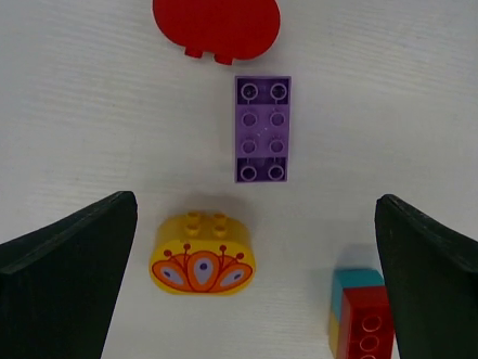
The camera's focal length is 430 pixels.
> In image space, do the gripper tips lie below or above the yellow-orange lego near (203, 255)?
above
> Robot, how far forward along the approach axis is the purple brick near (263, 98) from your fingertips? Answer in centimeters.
roughly 9.4 centimeters
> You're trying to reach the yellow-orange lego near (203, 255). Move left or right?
left
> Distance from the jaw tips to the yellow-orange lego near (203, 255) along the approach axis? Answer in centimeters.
roughly 2.9 centimeters
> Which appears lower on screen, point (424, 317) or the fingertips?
point (424, 317)
